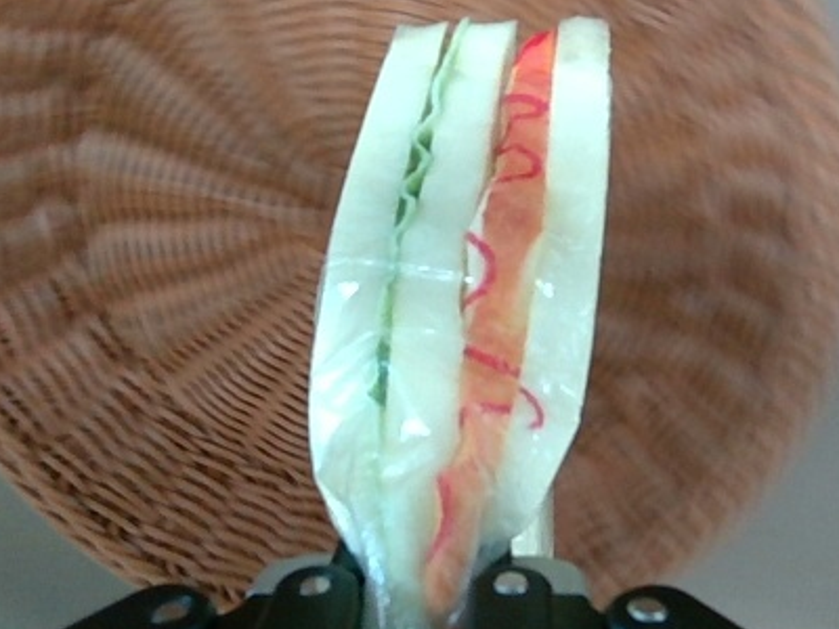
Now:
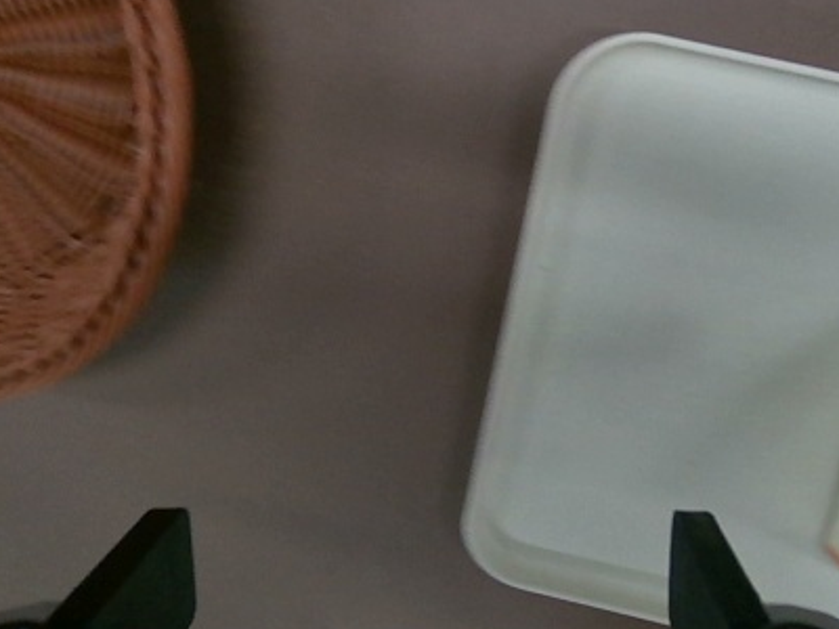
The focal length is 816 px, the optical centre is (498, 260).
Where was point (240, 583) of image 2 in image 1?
out of view
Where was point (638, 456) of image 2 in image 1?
out of view
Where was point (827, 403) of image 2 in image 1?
out of view
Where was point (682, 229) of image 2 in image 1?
out of view
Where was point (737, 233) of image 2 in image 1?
out of view
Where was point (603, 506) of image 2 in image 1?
out of view
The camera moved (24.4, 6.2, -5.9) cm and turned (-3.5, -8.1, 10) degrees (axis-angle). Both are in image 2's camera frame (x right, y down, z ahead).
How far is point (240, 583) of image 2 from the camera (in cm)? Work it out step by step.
In image 1: out of view, so can't triangulate
Estimated depth ~ 43.3 cm
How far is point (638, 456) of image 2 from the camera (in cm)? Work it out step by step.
In image 1: out of view, so can't triangulate
Estimated depth ~ 37.2 cm
